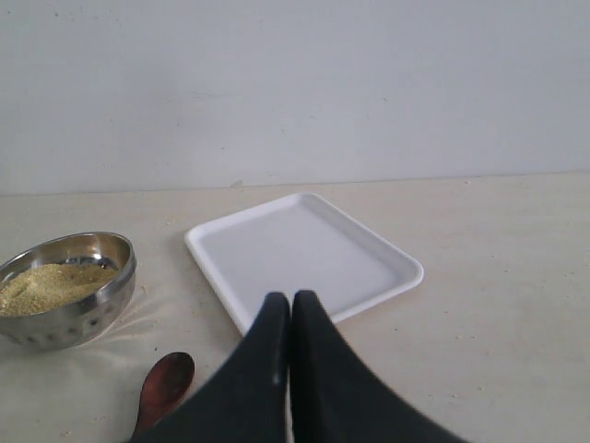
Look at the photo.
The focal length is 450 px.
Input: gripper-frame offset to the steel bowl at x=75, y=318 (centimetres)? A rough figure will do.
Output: left 19 centimetres, down 16 centimetres and forward 24 centimetres
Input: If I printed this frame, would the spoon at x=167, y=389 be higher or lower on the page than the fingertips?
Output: lower
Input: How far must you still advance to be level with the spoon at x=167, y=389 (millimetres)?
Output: around 193 millimetres
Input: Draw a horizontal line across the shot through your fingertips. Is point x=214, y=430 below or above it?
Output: below
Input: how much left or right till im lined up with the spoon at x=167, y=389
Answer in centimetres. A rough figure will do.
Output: left 10 centimetres
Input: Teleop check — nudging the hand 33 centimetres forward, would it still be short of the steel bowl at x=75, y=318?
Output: no
